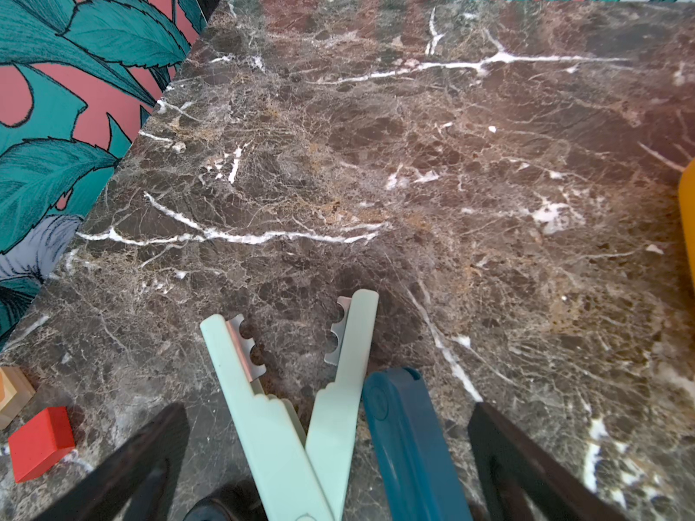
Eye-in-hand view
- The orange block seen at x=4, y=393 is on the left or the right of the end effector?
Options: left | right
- left
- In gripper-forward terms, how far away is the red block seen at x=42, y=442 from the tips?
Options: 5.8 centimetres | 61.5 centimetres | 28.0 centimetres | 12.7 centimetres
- 5.8 centimetres
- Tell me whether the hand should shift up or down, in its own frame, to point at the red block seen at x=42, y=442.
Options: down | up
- down
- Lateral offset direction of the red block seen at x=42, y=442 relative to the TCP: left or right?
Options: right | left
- left
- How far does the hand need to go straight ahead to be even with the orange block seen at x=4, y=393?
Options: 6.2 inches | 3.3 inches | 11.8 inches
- 3.3 inches
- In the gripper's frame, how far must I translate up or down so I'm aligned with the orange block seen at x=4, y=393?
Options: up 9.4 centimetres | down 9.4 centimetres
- down 9.4 centimetres
